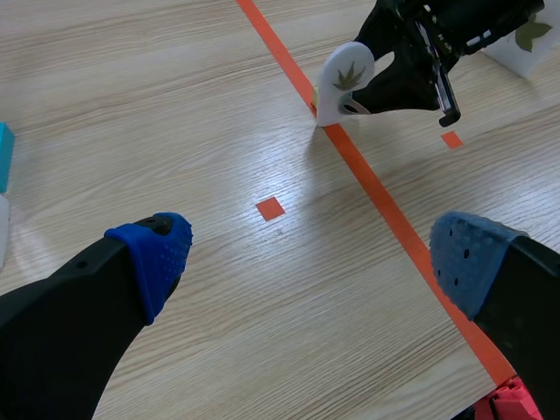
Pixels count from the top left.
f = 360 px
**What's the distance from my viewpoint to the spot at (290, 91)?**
Roughly 39.3 cm from the viewpoint.

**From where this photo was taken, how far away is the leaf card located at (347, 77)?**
31.4 cm or so.

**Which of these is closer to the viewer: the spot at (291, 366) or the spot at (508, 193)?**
That's the spot at (291, 366).

